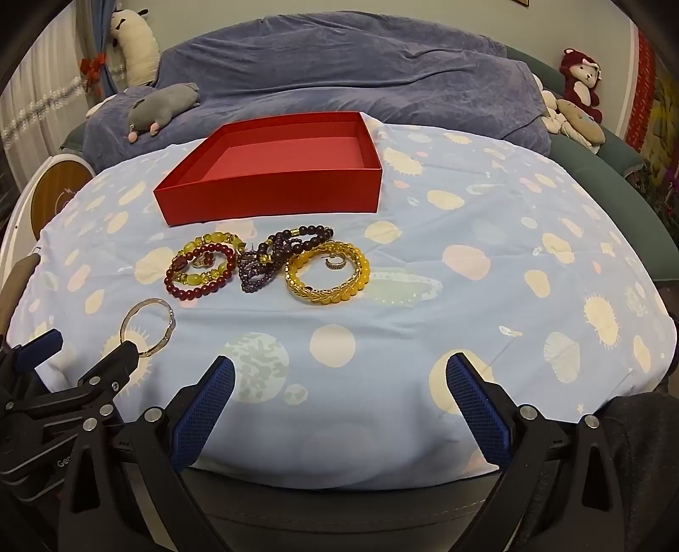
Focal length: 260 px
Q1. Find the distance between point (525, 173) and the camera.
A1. Approximately 14.4 in.

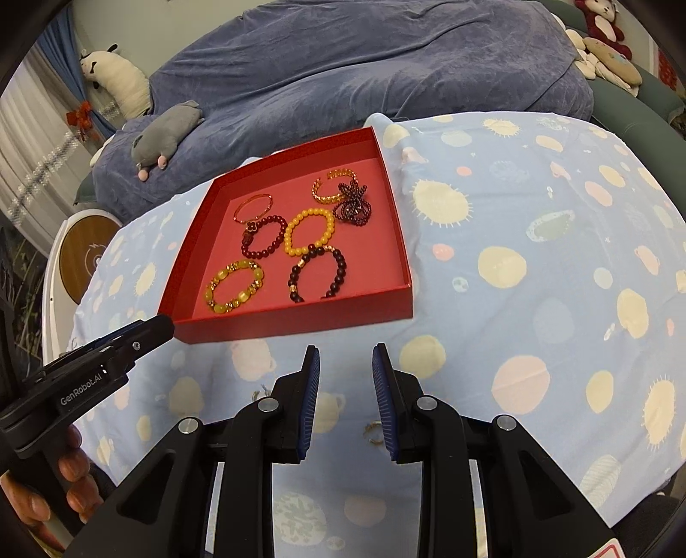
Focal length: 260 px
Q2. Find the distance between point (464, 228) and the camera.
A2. Approximately 9.2 in.

